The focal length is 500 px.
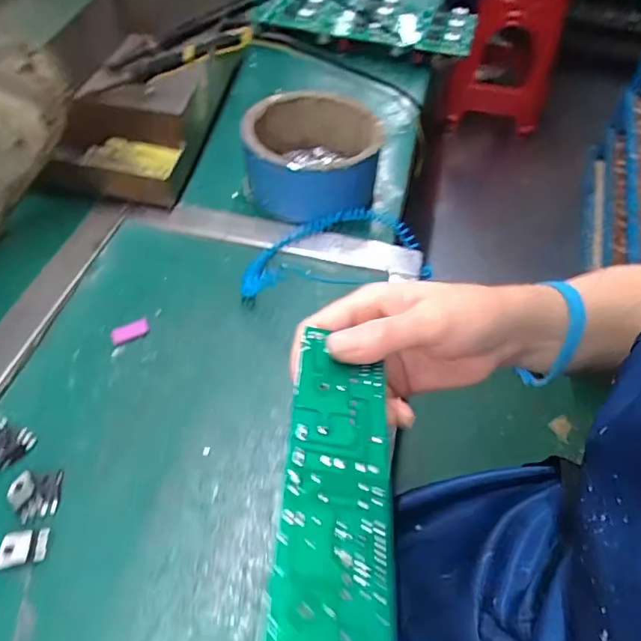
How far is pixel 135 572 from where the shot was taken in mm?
269

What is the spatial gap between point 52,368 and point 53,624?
162 millimetres

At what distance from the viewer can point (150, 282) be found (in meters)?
0.403

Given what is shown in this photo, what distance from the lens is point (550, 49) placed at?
2.095 meters

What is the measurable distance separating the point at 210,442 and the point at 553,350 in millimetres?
232

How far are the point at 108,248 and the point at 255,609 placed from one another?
11.89 inches

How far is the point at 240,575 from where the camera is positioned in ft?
0.900

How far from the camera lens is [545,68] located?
2.134 meters

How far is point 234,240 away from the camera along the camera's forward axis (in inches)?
16.99

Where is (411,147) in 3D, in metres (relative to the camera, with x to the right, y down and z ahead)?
(0.098, -0.186, 0.534)

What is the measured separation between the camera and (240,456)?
0.317 metres

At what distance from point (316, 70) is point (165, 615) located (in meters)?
0.524

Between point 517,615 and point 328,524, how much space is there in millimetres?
234

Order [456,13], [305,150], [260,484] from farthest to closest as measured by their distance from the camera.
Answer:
[456,13], [305,150], [260,484]

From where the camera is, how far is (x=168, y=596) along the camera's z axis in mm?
265

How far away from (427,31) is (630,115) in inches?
46.56

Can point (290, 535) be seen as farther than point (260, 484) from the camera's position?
No

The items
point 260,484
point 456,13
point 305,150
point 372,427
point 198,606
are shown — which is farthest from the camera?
point 456,13

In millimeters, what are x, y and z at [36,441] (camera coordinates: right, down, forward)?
(-181, 77, 316)

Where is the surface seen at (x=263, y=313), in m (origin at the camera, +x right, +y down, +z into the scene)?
(-0.045, -0.006, 0.392)

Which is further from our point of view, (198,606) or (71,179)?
(71,179)

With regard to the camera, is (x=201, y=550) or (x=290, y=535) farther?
(x=201, y=550)

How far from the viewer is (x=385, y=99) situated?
1.958 ft
